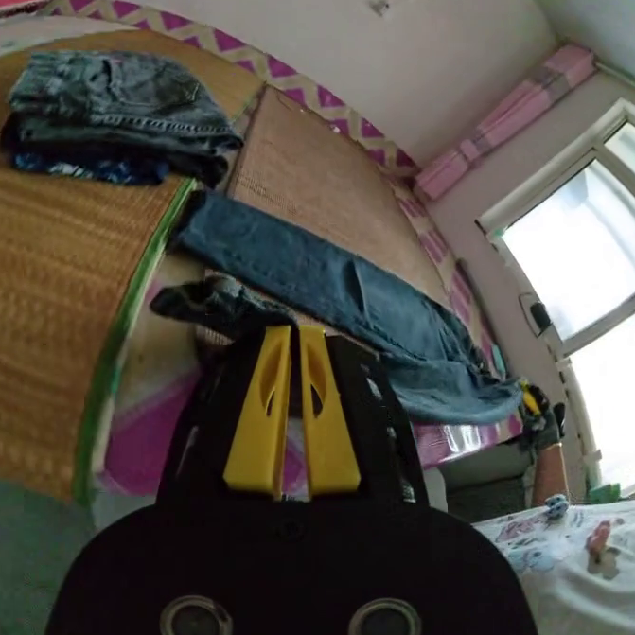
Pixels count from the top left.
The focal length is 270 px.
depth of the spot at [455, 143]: 1.9 metres
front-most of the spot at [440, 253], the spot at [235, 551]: the spot at [235, 551]
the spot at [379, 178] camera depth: 1.5 metres
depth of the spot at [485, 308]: 1.6 metres
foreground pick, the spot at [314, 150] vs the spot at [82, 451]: the spot at [82, 451]
